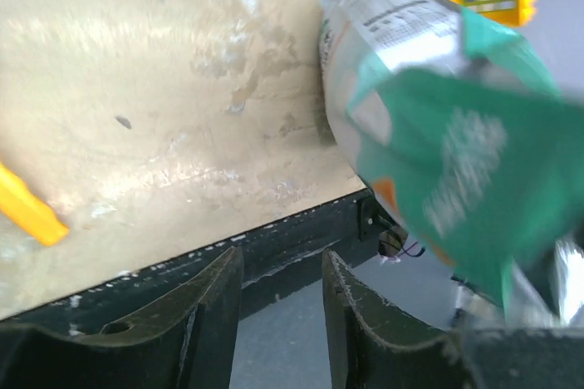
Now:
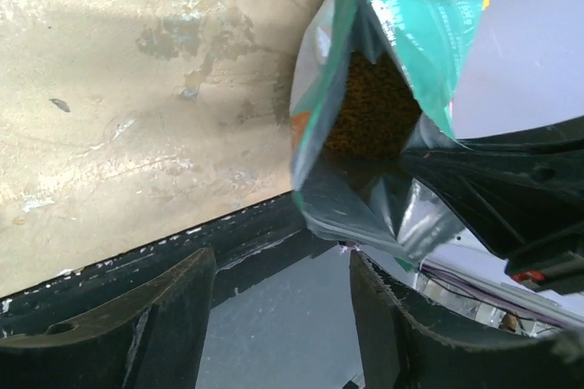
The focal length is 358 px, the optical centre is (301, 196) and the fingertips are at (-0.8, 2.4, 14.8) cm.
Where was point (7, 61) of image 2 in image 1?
[82, 86]
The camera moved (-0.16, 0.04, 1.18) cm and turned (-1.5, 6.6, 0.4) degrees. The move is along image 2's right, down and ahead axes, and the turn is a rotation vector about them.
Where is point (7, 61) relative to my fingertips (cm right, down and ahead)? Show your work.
Same point in image 1: (82, 86)
Lens distortion: small, but the shift is too small to rely on once the turn is undone
Depth: about 24.1 cm
Right of the camera: about -20.1 cm
Down from the camera: about -9.2 cm
Offset = (right, down, depth) - fingertips = (-20.1, -9.2, 24.1) - (-0.8, 2.4, 14.8) = (-19.3, -11.6, 9.3) cm
Is that point where the fingertips would close? no
